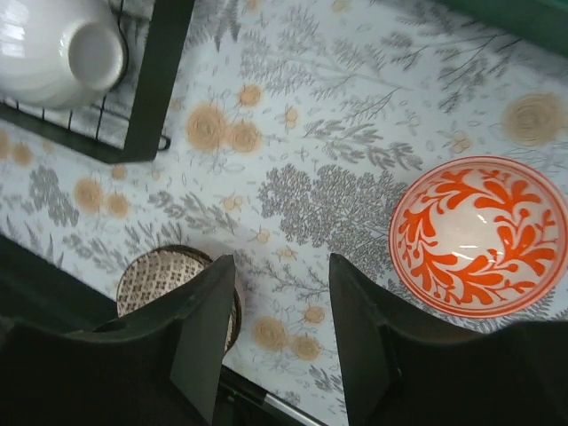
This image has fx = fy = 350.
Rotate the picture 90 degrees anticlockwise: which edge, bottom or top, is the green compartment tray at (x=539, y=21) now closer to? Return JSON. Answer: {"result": "top"}
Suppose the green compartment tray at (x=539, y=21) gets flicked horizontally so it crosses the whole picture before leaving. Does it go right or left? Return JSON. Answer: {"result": "left"}
